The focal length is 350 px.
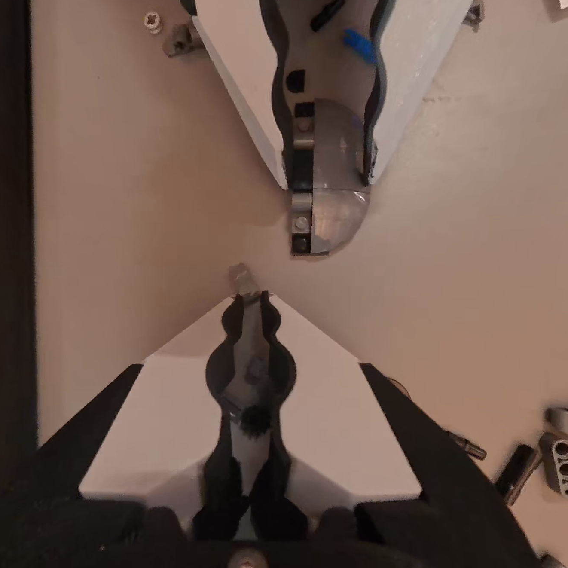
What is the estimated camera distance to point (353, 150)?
0.154 metres

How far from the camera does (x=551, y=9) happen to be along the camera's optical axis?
16.4cm

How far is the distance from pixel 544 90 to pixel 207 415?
0.592ft

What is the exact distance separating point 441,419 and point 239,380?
8.8cm

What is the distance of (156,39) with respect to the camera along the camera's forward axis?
17.5cm

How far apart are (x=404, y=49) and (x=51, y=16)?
17.6cm

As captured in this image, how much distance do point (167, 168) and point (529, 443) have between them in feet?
0.646

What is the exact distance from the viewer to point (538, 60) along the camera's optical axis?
0.533 feet

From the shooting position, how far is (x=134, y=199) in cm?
16.6

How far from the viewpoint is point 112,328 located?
15.9cm

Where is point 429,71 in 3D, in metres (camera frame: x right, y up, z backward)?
(0.042, 0.061, -0.118)

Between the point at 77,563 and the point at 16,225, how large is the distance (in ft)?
0.547

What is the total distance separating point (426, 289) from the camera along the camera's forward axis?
0.504ft

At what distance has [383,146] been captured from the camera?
13.3cm

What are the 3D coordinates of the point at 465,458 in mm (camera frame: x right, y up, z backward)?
(36, -36, -69)

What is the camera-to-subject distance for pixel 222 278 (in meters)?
0.159

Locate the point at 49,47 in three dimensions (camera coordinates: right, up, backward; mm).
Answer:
(-117, 114, -178)
